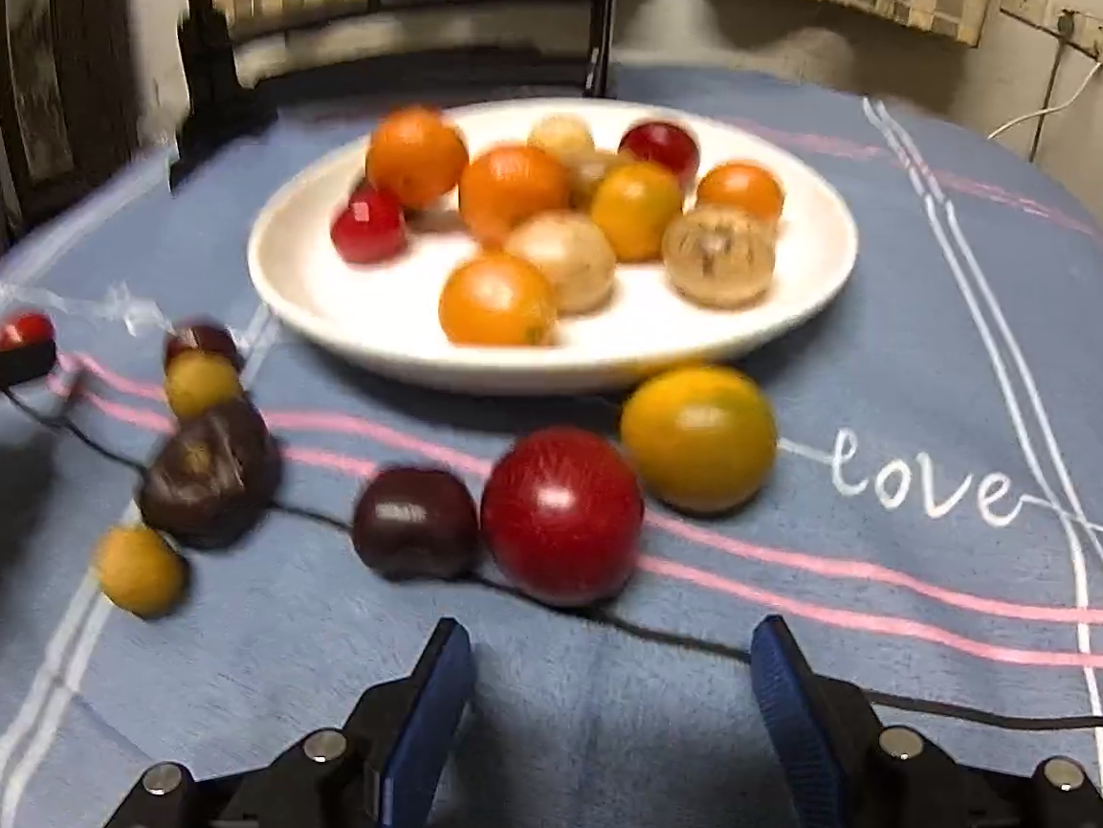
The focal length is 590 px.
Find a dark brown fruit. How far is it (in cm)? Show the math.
Pixel: (417, 518)
Endpoints: (415, 468), (415, 577)
Apparent span = 577 − 468 = 109 px
Real span ≈ 2.7 cm
Distance from the camera = focal length × real span ÷ apparent span = 590 × 2.7 ÷ 109 = 14.6 cm
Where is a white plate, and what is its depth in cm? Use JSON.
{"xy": [374, 315], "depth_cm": 20.5}
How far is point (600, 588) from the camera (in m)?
0.130
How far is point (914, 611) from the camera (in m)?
0.140
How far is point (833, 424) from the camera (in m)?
0.181
